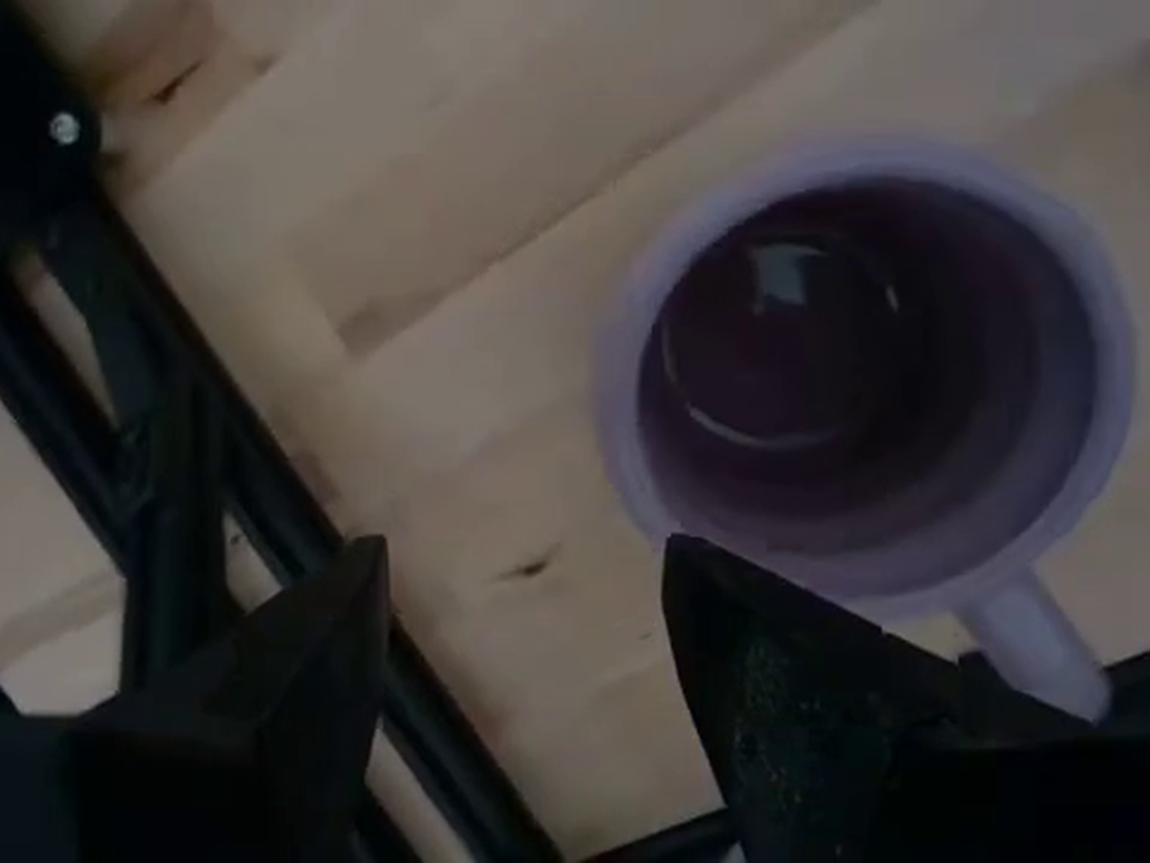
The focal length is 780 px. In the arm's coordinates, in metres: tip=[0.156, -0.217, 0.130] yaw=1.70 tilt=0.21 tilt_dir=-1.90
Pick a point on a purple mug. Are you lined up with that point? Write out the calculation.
Purple mug: pixel (868, 360)
Where the gripper would land: (585, 384)
Gap right in the picture ≈ 0.081 m
Gap up in the picture ≈ 0.012 m
Picture right, in the arm's axes = (cos(yaw), sin(yaw)) = (cos(1.70), sin(1.70)) = (-0.129, 0.992)
Picture up, in the arm's axes = (-sin(yaw), cos(yaw)) = (-0.992, -0.129)
Move = gap right × picture right + gap up × picture up = 0.081 × (-0.129, 0.992) + 0.012 × (-0.992, -0.129) = (-0.022, 0.079) m
New position = tip + move = (0.156, -0.217) + (-0.022, 0.079) = (0.134, -0.138) m
Distance to move = √((-0.022)² + 0.079²) = 0.082 m
Lined up (within 0.02 m)? 0.082 ≥ 0.02, so no
